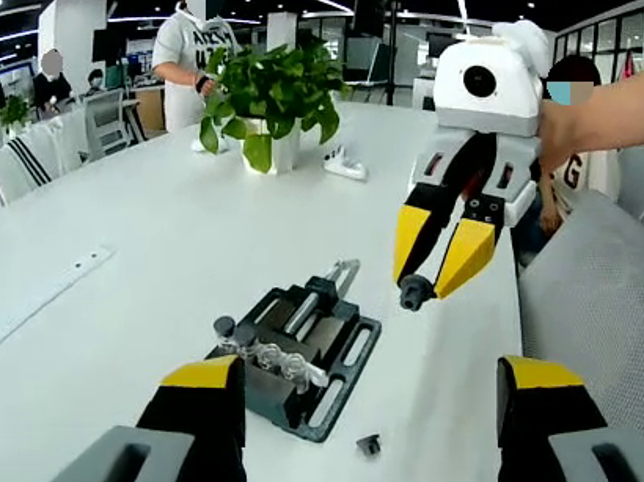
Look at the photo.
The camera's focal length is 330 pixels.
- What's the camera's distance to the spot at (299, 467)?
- 21.4 cm
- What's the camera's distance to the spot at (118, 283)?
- 40.1 cm
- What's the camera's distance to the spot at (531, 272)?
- 38.6 cm
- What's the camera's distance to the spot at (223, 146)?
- 91.5 cm
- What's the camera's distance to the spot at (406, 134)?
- 112.0 cm
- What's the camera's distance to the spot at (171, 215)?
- 57.7 cm
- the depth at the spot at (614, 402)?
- 16.8 cm
